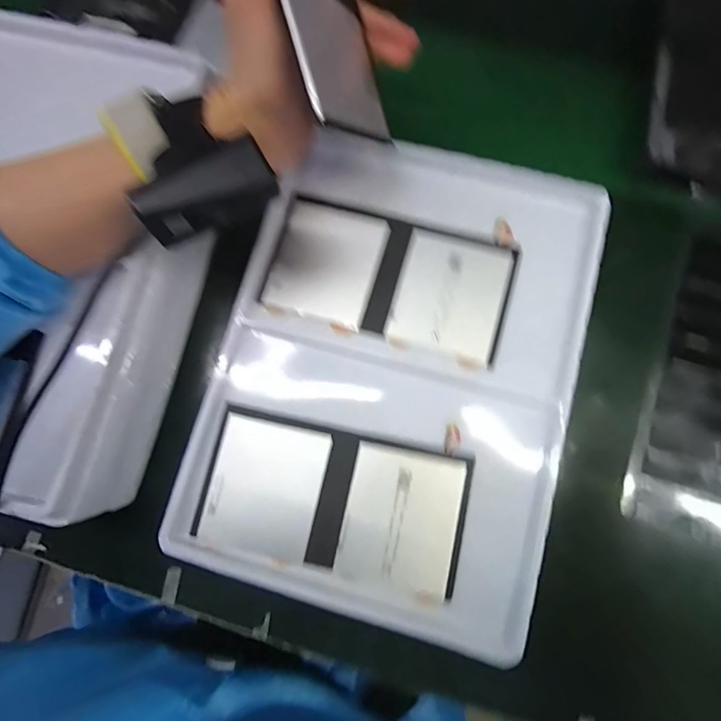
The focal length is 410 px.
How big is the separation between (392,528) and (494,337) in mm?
148

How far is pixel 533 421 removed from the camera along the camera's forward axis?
0.28m

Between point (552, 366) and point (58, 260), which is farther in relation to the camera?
point (552, 366)

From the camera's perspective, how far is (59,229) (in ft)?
0.74

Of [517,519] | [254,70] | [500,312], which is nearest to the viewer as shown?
[254,70]

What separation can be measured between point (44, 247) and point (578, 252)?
34.0 cm

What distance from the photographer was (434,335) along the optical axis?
0.961ft

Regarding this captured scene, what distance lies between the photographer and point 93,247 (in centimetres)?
23.8

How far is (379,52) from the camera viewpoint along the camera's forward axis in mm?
270

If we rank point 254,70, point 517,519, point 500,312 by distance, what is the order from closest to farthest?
point 254,70, point 517,519, point 500,312

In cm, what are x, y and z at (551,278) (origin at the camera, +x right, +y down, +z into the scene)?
(13.7, -5.9, 29.5)

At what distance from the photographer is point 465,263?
302 millimetres

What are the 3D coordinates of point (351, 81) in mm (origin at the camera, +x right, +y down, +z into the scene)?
(-6, -189, 280)

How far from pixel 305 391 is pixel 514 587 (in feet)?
0.61

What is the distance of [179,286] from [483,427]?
0.24m

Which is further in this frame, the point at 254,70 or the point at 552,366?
the point at 552,366

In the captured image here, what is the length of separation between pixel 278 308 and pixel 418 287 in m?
0.10

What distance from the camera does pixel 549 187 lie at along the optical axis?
30.5cm

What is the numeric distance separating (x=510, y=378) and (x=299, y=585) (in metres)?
0.20

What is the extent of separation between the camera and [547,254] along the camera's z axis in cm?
29.8

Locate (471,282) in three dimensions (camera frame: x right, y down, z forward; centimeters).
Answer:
(8.0, -5.7, 29.8)

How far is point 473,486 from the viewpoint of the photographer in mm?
277
